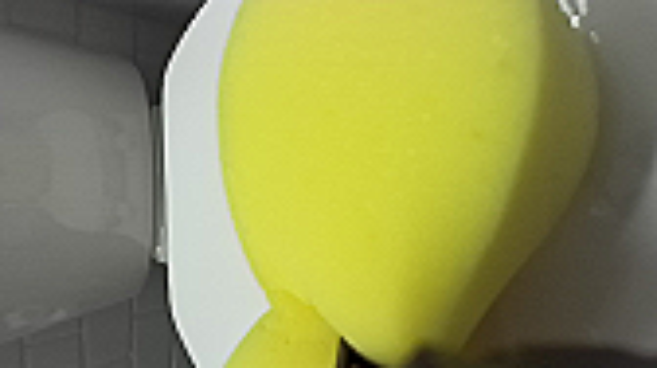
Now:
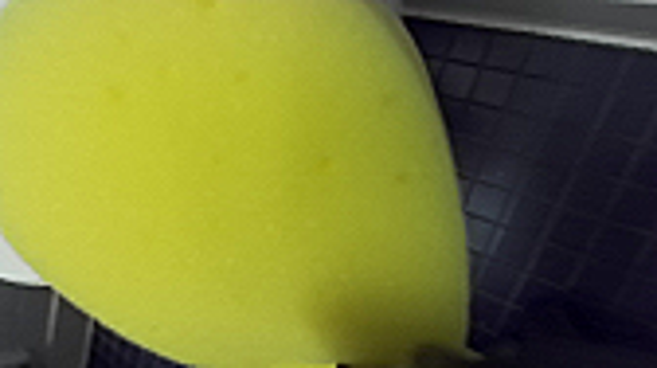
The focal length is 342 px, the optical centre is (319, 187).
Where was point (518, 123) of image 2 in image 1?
out of view
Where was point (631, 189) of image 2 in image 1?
out of view
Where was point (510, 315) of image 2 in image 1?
out of view
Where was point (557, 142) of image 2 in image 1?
out of view
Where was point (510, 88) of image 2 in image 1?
out of view
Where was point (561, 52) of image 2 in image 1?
out of view
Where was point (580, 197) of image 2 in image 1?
out of view
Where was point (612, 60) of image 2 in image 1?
out of view
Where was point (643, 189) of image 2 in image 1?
out of view
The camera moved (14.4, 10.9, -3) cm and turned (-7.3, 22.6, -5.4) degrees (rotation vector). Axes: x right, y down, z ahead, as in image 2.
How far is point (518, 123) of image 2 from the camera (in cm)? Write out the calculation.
Match in image 1: out of view, so can't triangulate
Depth by eye ≈ 45.0 cm
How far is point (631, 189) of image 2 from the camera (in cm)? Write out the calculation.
Match in image 1: out of view, so can't triangulate
Depth by eye ≈ 40.4 cm
